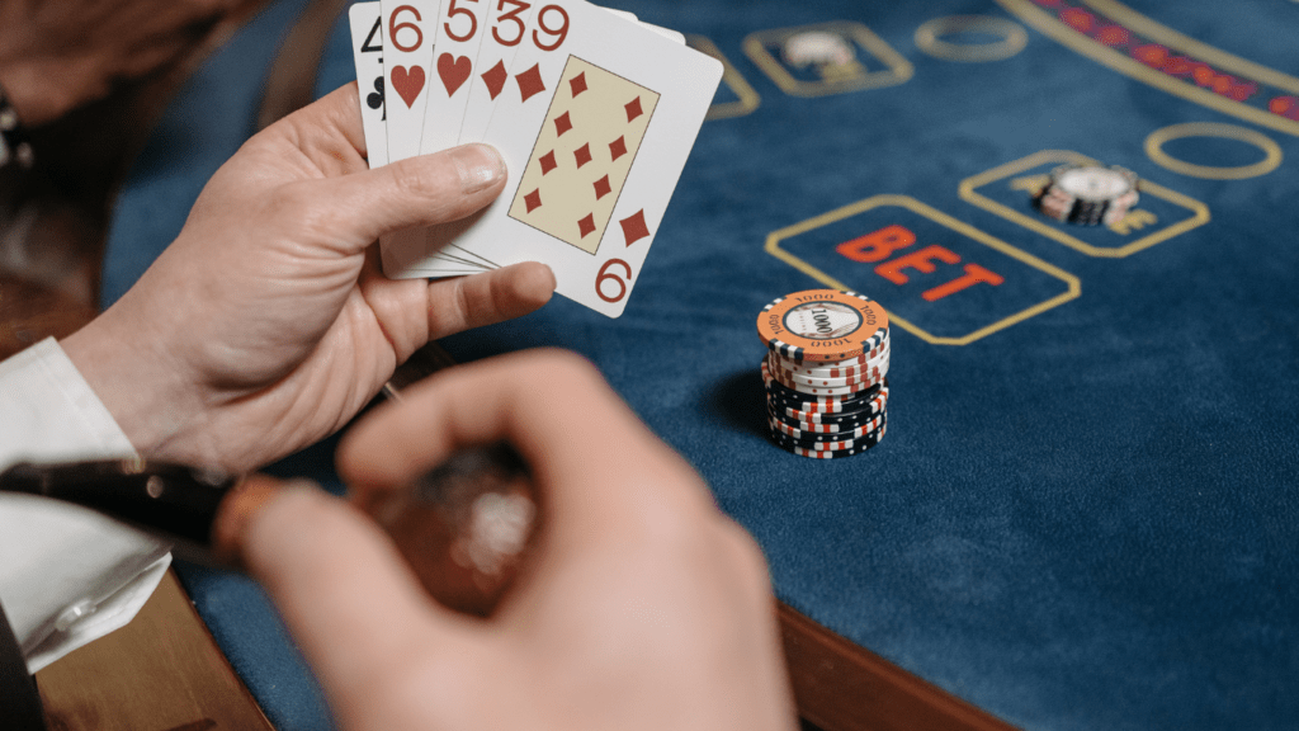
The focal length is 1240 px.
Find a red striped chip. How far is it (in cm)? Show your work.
Position in the image: (822, 325)
Endpoints: (757, 326), (887, 324)
Size in the image = sqrt((887 - 757)**2 + (326 - 324)**2) = 130 px
Actual size ~ 4.0 cm
Depth = focal length * actual size / size in the image = 1240 * 4.0 / 130 = 38.2 cm
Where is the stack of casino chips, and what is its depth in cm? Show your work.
Position in the image: (825, 372)
Endpoints: (820, 291), (831, 458)
Size in the image = sqrt((831 - 820)**2 + (458 - 291)**2) = 167 px
Actual size ~ 5.1 cm
Depth = focal length * actual size / size in the image = 1240 * 5.1 / 167 = 37.9 cm
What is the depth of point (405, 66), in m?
0.418
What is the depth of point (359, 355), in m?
0.424
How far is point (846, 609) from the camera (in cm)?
32.8
